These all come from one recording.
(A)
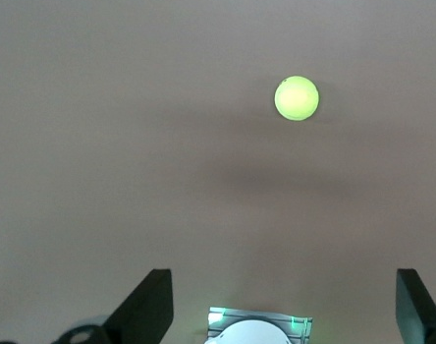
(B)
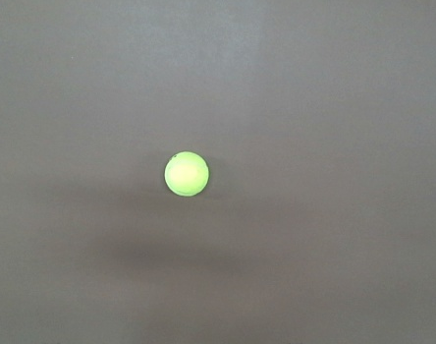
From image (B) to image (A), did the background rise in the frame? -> yes
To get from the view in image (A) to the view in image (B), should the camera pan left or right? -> right
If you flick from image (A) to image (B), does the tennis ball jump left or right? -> left
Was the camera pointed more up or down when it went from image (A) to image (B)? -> up
